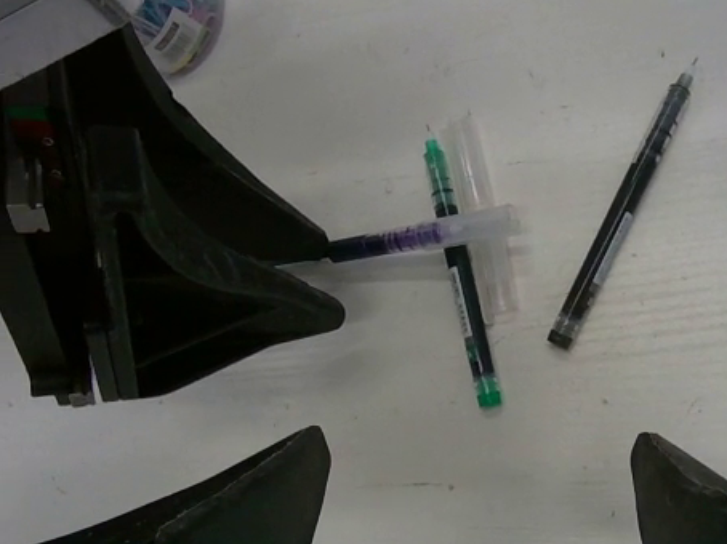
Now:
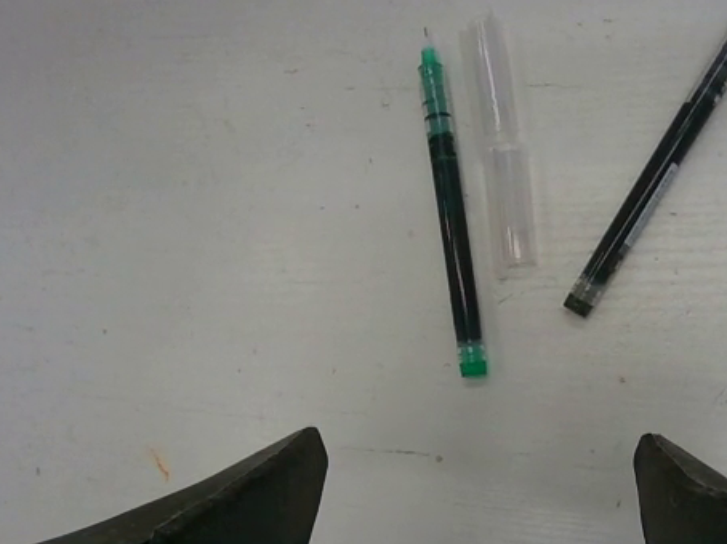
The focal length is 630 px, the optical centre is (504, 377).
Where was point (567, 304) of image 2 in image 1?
[550, 339]
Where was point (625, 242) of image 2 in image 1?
[594, 281]
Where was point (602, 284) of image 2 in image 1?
[579, 318]
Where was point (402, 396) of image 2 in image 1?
[415, 434]
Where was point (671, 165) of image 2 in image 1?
[626, 215]
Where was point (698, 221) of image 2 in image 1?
[656, 259]
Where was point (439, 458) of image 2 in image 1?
[451, 486]
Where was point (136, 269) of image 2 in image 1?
hidden
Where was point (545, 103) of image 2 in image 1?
[518, 176]
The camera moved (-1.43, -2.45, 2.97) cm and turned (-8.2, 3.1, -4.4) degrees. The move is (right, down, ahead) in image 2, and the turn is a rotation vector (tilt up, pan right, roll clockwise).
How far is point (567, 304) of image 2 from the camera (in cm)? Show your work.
In image 1: (550, 339)
Lens distortion: small
Corrected for the turn = (550, 339) rotated by (8.2, -3.1, 4.4) degrees = (523, 250)
Disparity in y = 250 - 304 = -54 px
Pixels from centre = 250 - 377 = -127 px
Depth = (focal length × move down - pixels from centre × move ahead) / disparity = (630 × (-2.45) - (-127) × 2.97) / (-54) = (-1543.5 - (-377.19)) / (-54) = -1166.31 / (-54) = 21.6 cm
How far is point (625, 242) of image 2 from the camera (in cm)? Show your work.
In image 1: (594, 281)
Lens distortion: small
Corrected for the turn = (594, 281) rotated by (8.2, -3.1, 4.4) degrees = (573, 193)
Disparity in x = 573 - 625 = -52 px
Pixels from centre = 573 - 504 = 69 px
Depth = (focal length × move right - pixels from centre × move ahead) / disparity = (630 × (-1.43) - 69 × 2.97) / (-52) = (-900.9 - 204.93) / (-52) = -1105.83 / (-52) = 21.3 cm
